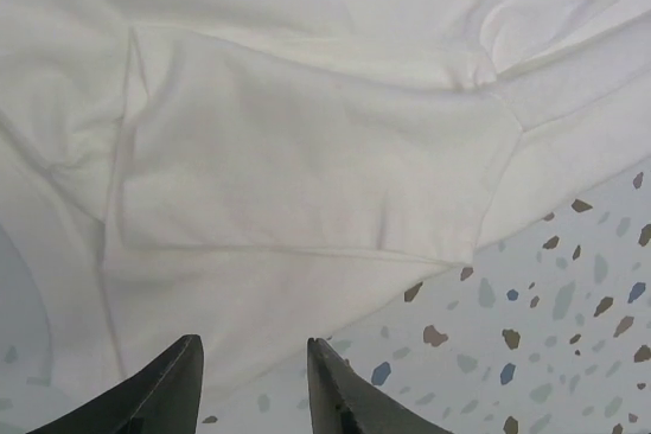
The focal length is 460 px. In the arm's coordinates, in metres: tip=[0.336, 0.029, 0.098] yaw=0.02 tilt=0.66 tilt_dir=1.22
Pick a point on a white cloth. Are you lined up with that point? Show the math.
White cloth: pixel (317, 142)
Where the gripper would land, going straight down: (212, 280)
Error right in the image ≈ 0.054 m
Error up in the image ≈ 0.067 m
Image right, in the arm's axes = (cos(yaw), sin(yaw)) = (cos(0.02), sin(0.02)) = (1.000, 0.020)
Image up, in the arm's axes = (-sin(yaw), cos(yaw)) = (-0.020, 1.000)
Move = error right × image right + error up × image up = 0.054 × (1.000, 0.020) + 0.067 × (-0.020, 1.000) = (0.053, 0.068) m
Goal = tip + move = (0.336, 0.029) + (0.053, 0.068) = (0.389, 0.097) m
Length of the move = √(0.053² + 0.068²) = 0.086 m
Lined up (within 0.02 m)? 0.086 ≥ 0.02, so no
